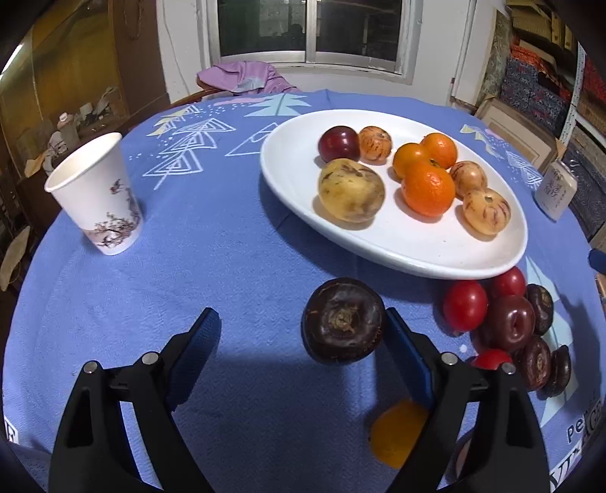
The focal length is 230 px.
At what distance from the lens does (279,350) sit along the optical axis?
114mm

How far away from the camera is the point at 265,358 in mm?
111

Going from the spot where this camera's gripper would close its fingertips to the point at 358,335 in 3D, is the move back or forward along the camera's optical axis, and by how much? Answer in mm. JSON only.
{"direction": "back", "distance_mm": 35}

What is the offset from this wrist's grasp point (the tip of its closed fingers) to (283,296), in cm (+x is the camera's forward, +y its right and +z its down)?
(0.4, -0.9, -0.8)

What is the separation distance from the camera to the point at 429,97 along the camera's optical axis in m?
1.028

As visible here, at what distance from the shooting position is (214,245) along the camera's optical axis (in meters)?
0.158

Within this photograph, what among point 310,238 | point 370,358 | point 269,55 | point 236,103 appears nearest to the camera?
point 370,358

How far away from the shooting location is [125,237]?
0.494 feet

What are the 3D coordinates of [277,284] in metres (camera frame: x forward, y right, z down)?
(0.140, -0.014, 0.021)

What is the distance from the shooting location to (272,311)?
12.9cm

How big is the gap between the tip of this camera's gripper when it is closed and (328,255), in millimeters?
43

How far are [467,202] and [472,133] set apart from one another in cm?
35.4

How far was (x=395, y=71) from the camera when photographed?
3.323ft

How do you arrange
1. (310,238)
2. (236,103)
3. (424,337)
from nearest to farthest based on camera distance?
(424,337)
(310,238)
(236,103)

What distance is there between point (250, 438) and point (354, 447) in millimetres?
50

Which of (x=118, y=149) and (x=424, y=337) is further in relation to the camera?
(x=118, y=149)

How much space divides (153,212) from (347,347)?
19.5cm

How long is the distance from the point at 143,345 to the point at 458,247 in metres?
0.227

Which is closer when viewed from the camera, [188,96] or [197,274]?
[197,274]

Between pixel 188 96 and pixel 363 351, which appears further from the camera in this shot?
pixel 188 96

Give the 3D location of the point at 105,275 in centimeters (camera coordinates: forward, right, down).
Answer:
(13.6, -15.4, 2.1)

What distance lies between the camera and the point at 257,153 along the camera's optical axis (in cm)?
24.0

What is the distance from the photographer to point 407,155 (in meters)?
0.177

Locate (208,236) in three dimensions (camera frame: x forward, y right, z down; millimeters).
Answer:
(164, -67, -10)

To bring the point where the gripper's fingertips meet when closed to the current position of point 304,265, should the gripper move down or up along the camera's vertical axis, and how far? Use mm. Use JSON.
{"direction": "up", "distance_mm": 25}

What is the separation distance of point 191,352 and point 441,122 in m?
0.533

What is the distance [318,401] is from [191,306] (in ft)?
0.295
